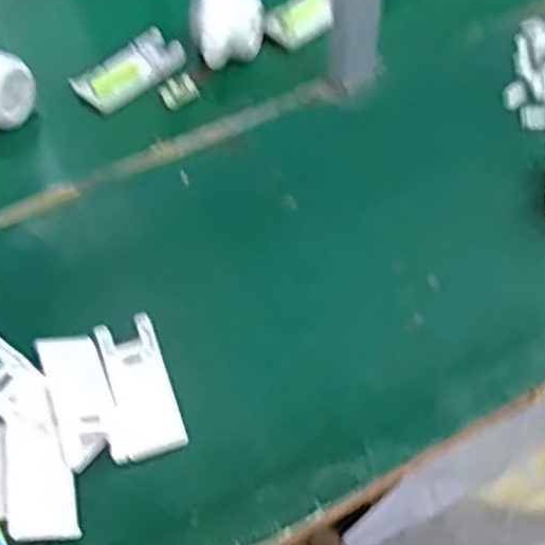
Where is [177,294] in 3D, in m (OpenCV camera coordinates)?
(-0.071, 0.017, 0.631)

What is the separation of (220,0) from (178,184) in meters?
0.188

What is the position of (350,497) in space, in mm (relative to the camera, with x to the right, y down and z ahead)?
(50, 143, 523)

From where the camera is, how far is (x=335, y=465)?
530 millimetres

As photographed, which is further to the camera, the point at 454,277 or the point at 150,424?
the point at 454,277

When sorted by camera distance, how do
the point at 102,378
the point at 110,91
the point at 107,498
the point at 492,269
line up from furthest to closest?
the point at 110,91, the point at 492,269, the point at 102,378, the point at 107,498

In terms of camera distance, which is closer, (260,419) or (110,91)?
(260,419)

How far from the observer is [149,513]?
51.0cm

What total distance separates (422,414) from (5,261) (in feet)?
1.131

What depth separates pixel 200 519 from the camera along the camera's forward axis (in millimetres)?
508

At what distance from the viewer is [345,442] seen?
53.9 centimetres

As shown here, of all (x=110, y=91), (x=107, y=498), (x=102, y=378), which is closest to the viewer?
(x=107, y=498)

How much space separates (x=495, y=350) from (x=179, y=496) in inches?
9.41

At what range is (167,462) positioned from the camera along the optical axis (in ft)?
1.752

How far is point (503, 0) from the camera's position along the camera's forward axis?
102.8 centimetres

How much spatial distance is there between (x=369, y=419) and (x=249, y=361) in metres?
0.094

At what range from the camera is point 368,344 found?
585mm

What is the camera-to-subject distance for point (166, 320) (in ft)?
2.009

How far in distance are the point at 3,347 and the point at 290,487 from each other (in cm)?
21.7

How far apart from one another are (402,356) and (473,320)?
6.2cm

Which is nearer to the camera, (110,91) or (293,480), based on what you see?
(293,480)

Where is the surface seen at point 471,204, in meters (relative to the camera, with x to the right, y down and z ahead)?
(0.159, -0.054, 0.675)

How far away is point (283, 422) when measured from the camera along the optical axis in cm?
54.9
